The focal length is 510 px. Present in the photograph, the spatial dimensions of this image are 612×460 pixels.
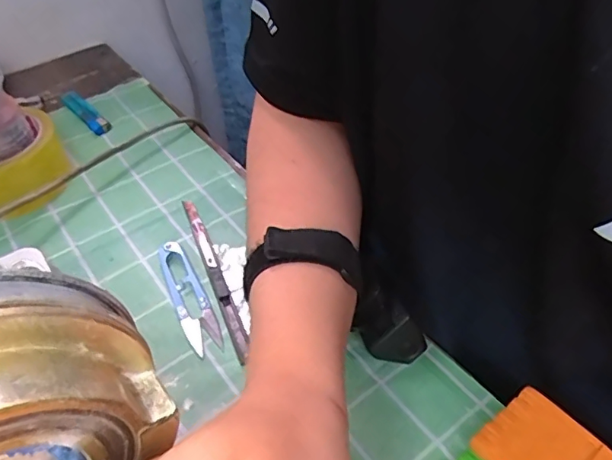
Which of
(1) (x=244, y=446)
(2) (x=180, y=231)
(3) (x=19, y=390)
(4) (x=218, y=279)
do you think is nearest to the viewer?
(3) (x=19, y=390)

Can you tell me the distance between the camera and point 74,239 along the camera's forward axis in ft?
1.37

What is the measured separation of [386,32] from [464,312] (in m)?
0.18

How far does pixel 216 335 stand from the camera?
35.6 cm

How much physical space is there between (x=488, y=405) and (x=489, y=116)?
18.2 centimetres

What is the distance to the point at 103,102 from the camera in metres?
0.54

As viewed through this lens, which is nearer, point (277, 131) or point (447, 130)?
point (447, 130)

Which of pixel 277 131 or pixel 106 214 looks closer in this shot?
pixel 277 131

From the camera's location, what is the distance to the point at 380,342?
295 mm

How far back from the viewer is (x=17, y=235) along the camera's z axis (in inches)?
16.72

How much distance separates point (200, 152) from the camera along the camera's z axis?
490 mm

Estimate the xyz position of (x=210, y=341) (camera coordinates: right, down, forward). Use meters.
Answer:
(-0.066, 0.077, 0.353)

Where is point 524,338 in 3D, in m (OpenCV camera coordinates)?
(0.132, 0.066, 0.311)

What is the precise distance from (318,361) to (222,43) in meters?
0.55

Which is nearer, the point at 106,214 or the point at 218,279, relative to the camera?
the point at 218,279

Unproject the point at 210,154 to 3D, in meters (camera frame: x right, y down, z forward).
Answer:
(-0.091, -0.072, 0.490)

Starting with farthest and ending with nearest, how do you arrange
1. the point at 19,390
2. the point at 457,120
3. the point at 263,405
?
the point at 457,120 → the point at 263,405 → the point at 19,390

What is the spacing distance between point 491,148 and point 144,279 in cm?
26.9

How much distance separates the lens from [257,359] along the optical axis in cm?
22.7

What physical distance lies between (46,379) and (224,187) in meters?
0.32

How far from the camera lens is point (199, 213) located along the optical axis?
1.421 ft

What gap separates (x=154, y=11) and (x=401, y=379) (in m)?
0.59

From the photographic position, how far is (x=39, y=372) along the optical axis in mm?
143
